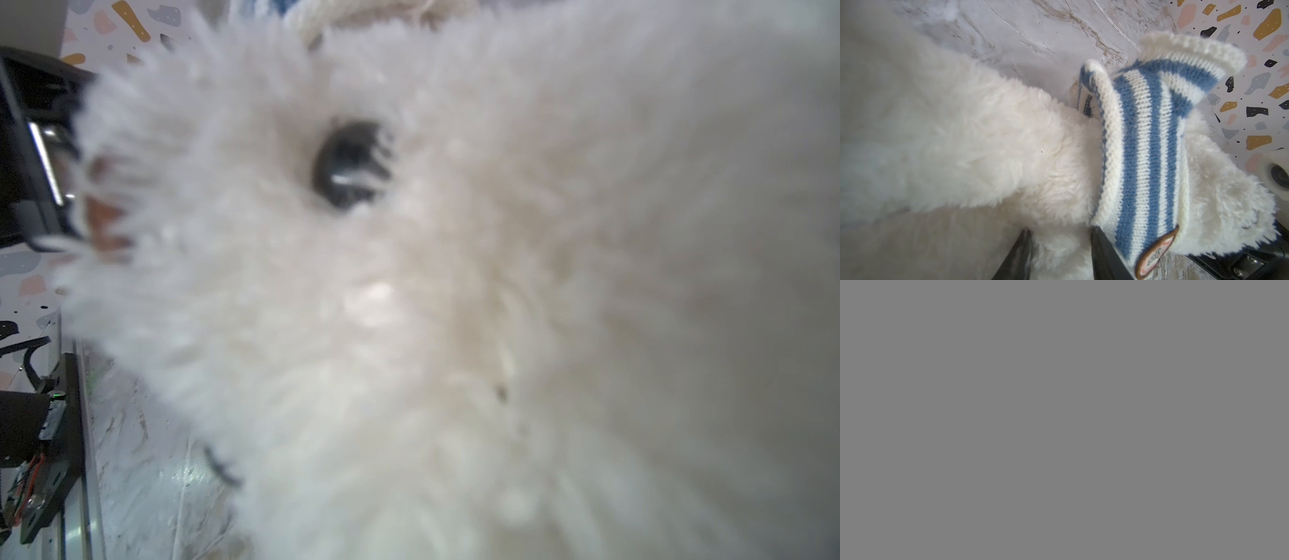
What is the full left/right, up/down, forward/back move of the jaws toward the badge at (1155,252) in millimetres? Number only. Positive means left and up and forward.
[-60, -11, -2]
